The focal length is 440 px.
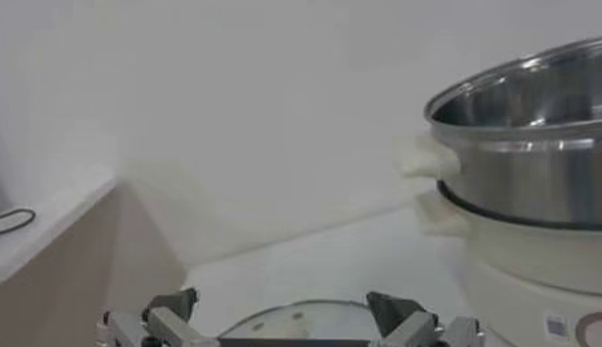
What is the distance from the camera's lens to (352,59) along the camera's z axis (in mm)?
707

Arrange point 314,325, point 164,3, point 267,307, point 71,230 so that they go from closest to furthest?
point 314,325 → point 267,307 → point 164,3 → point 71,230

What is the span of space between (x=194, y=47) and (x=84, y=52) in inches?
7.35

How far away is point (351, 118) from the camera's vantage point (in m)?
0.73

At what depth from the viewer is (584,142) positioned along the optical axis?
0.924ft

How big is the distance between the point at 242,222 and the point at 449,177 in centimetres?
46.0

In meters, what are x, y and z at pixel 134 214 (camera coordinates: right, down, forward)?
(-0.303, 0.075, 0.771)

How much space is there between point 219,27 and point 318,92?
18.8 cm

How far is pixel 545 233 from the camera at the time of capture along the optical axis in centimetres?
31.9

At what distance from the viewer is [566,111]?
1.620 feet

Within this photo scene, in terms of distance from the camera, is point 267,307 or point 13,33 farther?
point 13,33

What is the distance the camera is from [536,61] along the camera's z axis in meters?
0.49

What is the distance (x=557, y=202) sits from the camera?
1.007 feet

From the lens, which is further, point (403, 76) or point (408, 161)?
point (403, 76)

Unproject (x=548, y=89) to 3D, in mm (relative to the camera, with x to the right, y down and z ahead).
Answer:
(264, -89, 493)

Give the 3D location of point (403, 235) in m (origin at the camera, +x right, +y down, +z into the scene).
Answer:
(0.153, 0.095, 0.671)

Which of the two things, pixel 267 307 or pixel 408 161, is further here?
pixel 267 307

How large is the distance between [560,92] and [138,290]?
2.416 feet

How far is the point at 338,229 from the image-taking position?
2.469 ft

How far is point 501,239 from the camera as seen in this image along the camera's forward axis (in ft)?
1.18

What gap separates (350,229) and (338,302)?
0.648ft

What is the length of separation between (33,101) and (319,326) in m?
0.61

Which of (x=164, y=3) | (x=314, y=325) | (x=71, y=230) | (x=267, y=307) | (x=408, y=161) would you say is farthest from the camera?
(x=71, y=230)
